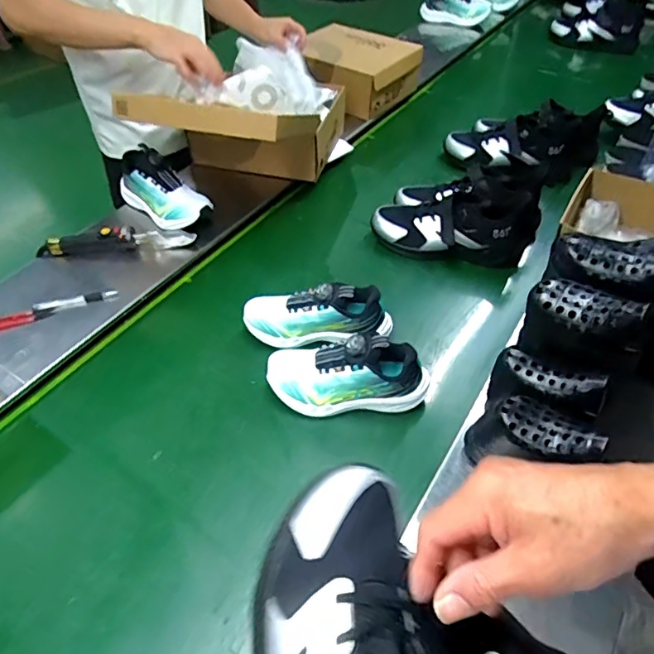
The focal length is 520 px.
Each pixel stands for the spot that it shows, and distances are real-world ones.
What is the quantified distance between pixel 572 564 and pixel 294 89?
42.70 inches

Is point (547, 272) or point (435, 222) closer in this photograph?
point (547, 272)

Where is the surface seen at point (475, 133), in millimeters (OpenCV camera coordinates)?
(350, -455, 1236)

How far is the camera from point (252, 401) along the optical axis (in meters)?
0.792

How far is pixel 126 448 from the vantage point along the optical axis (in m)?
0.736

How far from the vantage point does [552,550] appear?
10.52 inches

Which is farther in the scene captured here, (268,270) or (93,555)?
(268,270)

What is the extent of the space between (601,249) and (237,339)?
0.554 m

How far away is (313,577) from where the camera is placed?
1.176 feet

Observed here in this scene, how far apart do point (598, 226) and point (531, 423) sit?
576mm

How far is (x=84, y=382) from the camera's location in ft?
2.590

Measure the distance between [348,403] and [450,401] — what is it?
22.9 cm

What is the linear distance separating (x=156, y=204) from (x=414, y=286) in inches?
20.65

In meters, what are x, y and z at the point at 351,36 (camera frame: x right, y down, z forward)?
(0.064, -0.768, 1.385)

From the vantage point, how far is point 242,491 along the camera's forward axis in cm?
70.0

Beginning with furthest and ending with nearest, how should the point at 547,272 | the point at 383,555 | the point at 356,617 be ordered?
1. the point at 547,272
2. the point at 383,555
3. the point at 356,617

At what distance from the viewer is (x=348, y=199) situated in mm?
1172

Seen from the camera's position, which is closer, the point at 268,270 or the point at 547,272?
the point at 547,272

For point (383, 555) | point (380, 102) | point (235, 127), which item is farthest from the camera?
point (380, 102)

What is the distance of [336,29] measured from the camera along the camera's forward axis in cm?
136.6

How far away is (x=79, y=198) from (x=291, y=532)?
91.02 inches

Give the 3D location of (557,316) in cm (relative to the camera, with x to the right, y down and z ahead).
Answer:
(27.3, -1.2, 62.2)

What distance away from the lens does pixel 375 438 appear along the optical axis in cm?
76.6
